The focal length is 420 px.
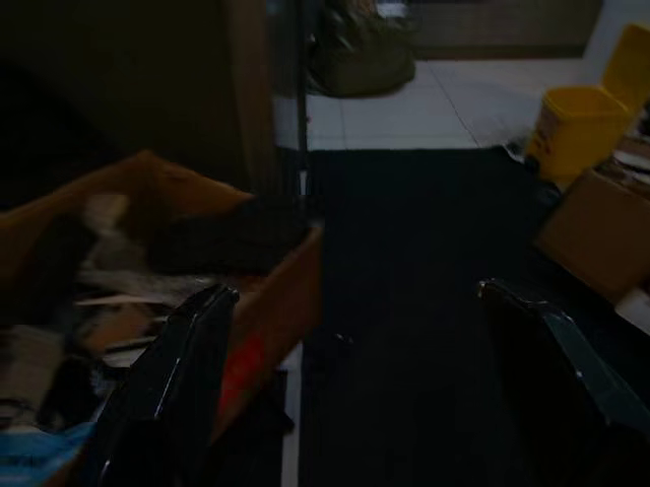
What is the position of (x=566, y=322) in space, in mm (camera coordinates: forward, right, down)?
(79, 45, 15)

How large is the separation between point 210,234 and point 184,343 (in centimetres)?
43.1

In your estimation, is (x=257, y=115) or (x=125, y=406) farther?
(x=257, y=115)

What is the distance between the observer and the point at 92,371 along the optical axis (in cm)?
40.5

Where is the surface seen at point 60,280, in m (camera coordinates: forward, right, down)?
(0.422, -0.273, 0.038)

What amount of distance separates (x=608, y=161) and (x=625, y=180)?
6.6 cm

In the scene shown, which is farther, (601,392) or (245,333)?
(245,333)

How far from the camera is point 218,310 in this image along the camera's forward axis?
9.5cm

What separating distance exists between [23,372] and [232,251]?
0.233m

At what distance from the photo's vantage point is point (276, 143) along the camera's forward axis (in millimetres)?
713

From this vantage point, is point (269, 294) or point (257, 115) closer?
point (269, 294)

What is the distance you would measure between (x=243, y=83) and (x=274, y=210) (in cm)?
26.6

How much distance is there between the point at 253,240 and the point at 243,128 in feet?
0.946

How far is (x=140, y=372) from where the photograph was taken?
72 millimetres

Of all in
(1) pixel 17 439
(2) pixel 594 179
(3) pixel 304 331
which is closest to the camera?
(1) pixel 17 439

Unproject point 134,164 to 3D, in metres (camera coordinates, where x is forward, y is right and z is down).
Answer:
(0.589, -0.275, -0.110)

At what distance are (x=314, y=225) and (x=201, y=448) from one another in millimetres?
410

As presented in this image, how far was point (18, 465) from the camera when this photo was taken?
38.2 centimetres

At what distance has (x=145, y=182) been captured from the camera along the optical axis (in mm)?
608

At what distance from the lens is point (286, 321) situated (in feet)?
1.631

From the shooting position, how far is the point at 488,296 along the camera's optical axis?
0.103 metres

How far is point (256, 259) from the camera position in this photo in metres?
0.461

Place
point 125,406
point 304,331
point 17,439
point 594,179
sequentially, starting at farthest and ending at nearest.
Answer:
1. point 594,179
2. point 304,331
3. point 17,439
4. point 125,406
